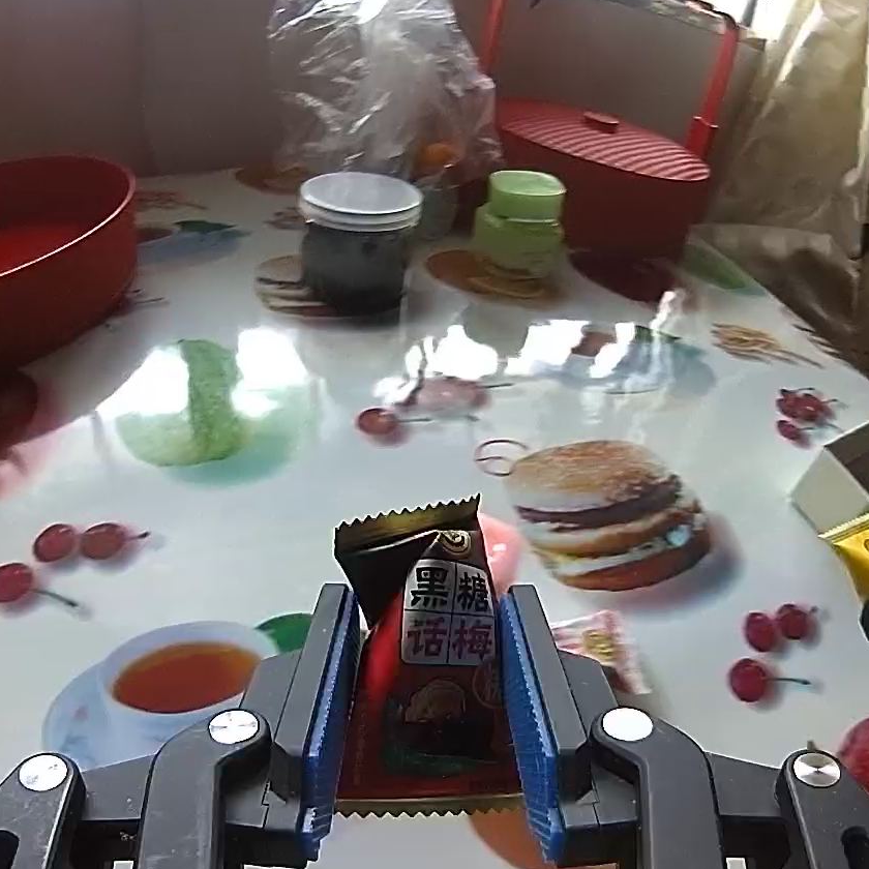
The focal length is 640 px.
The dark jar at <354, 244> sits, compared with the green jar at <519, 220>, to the left in the photo.
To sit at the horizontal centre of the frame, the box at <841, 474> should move left.
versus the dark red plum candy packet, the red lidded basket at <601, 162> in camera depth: farther
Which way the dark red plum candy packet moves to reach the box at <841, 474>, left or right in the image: right.
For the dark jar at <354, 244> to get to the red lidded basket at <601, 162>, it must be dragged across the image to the right.
